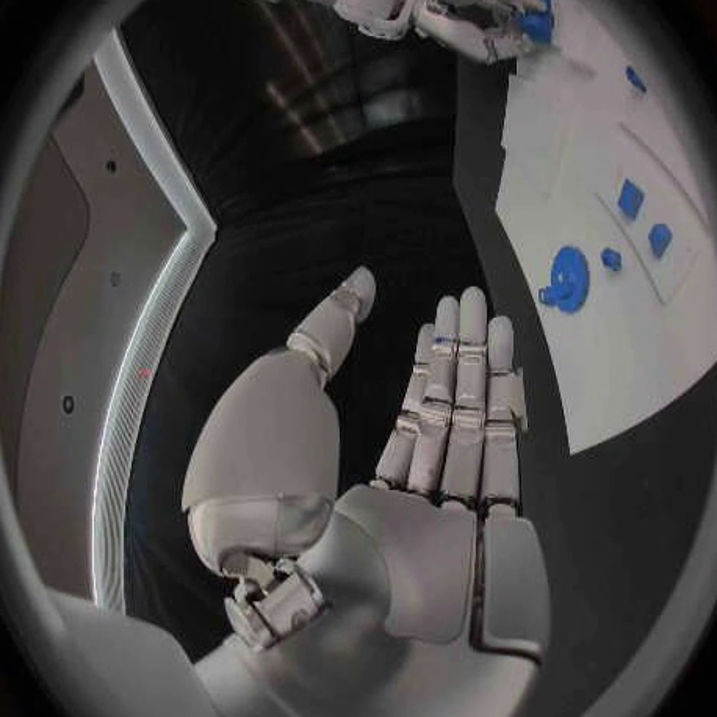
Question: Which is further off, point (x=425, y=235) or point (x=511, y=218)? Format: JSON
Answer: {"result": "point (x=425, y=235)"}

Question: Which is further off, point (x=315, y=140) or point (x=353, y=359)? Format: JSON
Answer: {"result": "point (x=315, y=140)"}

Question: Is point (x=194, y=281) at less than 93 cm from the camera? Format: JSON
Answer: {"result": false}

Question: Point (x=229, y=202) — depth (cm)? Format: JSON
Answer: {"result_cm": 128.9}

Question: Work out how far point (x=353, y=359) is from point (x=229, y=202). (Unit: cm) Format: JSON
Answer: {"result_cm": 147.3}

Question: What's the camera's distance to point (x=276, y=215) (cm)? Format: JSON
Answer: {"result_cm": 116.8}

